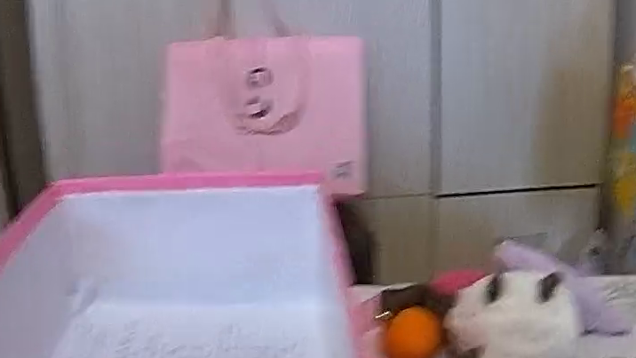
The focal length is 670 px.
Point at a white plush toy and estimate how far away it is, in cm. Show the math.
Location: (518, 322)
Edges: (453, 353), (579, 311)
Span in pixels = √((579 − 453)² + (353 − 311)²) = 133 px
True span ≈ 8.5 cm
Depth = focal length × true span ÷ span in pixels = 670 × 8.5 ÷ 133 = 42.8 cm
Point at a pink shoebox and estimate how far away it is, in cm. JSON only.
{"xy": [207, 290], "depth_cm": 50.8}
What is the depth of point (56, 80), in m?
1.057
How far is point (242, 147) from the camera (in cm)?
100.9
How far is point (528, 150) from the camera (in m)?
1.221
